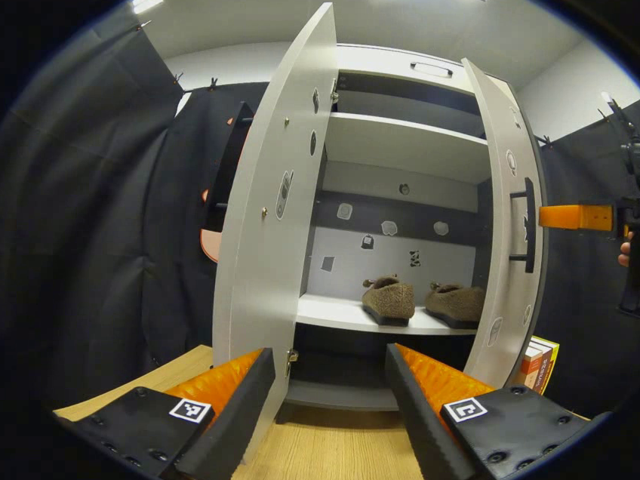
I need to know: is the tall white shoe cabinet seen at (402, 146) nearer the camera than point (253, 209) is? Answer in JSON.
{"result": false}
Quick one: depth of point (211, 133)? I need it in metres. Answer in JSON.
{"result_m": 0.932}
Of the two, point (391, 187) and point (287, 86), which is closest to the camera? Answer in JSON.
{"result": "point (287, 86)"}
So how far away from us is point (155, 123) in this picture? I need it in metres. Answer in JSON.
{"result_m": 0.751}
